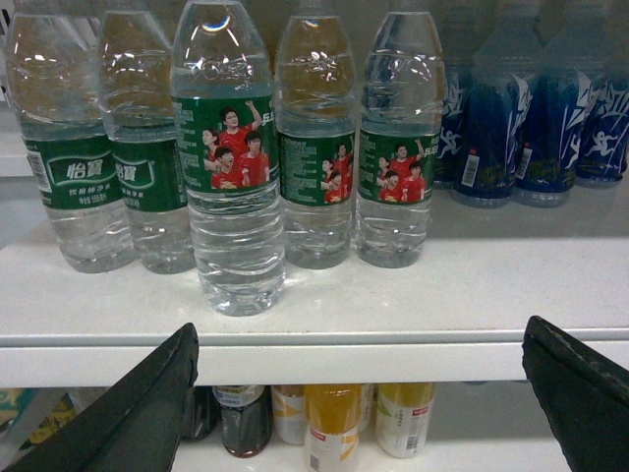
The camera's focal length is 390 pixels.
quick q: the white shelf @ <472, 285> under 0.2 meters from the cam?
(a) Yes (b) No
b
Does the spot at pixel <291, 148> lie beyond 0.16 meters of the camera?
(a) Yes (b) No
a
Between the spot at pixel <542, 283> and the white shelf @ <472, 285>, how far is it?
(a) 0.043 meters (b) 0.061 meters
b
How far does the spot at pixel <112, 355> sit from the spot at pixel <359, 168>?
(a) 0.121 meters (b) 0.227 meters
b
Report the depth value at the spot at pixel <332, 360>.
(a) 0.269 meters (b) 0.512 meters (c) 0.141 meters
a
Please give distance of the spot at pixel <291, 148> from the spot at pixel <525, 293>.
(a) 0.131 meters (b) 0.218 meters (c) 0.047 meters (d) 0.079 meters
b
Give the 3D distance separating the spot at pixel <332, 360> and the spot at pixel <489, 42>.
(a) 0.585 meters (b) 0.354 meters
b
